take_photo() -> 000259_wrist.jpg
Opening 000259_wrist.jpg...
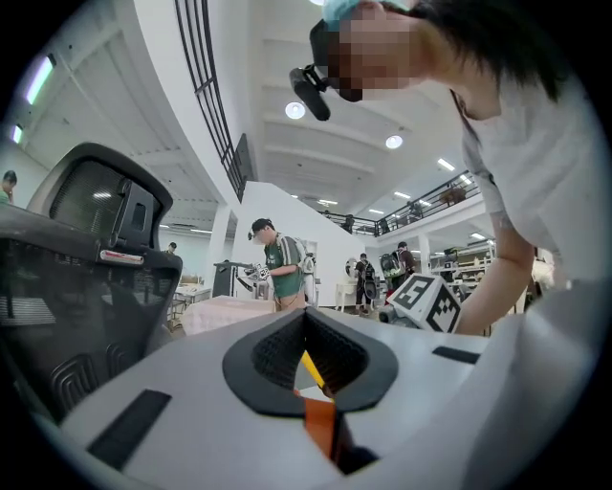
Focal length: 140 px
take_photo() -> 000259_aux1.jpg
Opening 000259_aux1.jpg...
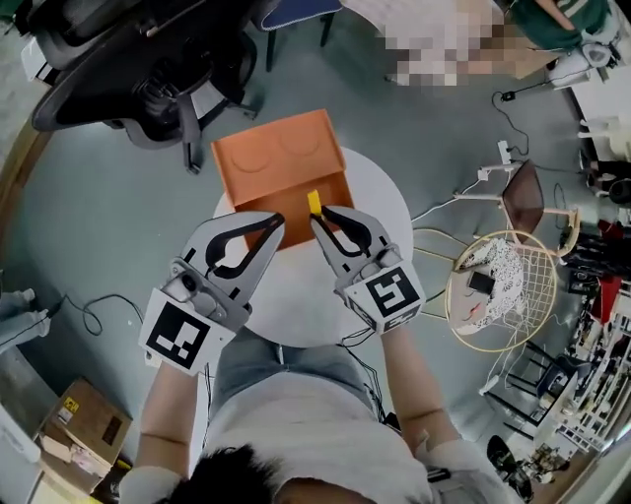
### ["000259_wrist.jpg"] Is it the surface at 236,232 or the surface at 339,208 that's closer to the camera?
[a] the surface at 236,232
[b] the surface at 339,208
a

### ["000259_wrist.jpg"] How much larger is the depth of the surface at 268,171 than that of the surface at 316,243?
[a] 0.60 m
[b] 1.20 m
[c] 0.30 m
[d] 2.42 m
d

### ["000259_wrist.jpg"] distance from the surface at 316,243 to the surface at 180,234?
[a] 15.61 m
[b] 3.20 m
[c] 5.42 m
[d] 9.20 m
c

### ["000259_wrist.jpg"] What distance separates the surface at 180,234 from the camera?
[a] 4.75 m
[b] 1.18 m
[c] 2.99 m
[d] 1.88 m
a

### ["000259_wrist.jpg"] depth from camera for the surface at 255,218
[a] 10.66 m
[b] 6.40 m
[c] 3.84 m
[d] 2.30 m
c

